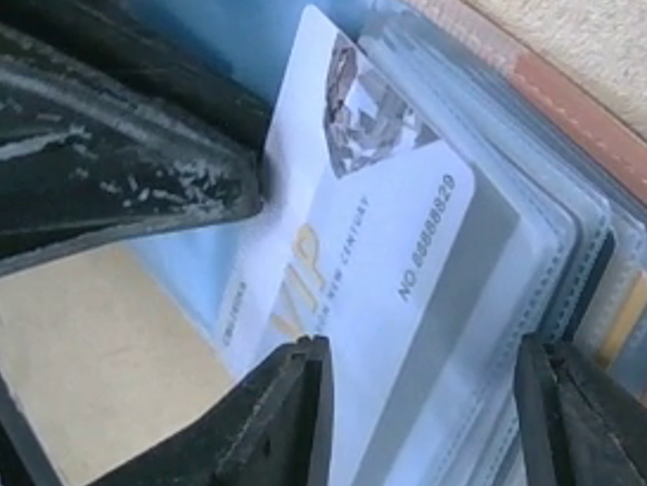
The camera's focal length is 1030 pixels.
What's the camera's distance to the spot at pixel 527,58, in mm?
The spot at pixel 527,58 sits about 161 mm away.
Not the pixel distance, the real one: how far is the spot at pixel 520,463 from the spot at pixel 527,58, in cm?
About 6.4 cm, straight-line.
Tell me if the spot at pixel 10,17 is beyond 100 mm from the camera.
Yes.
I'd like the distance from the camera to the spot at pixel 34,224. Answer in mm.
About 202 mm from the camera.
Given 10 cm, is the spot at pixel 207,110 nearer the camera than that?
No.
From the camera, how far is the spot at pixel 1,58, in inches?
The depth is 6.9 in.
